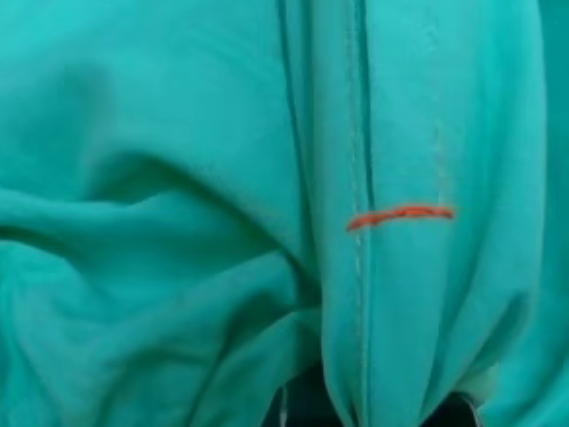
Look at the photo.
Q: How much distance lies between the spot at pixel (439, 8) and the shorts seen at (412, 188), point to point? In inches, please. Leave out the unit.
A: 0.9
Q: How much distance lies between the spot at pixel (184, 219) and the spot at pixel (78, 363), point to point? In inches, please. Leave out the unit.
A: 1.0
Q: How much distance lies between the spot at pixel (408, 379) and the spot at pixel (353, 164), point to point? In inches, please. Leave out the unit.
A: 0.8
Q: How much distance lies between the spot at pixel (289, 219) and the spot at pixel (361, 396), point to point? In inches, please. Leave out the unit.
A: 1.6
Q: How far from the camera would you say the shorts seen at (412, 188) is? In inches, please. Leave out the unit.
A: 2.8
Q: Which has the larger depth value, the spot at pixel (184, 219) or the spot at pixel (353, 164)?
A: spot at pixel (184, 219)
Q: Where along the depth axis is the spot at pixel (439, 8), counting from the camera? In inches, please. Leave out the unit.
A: 3.3
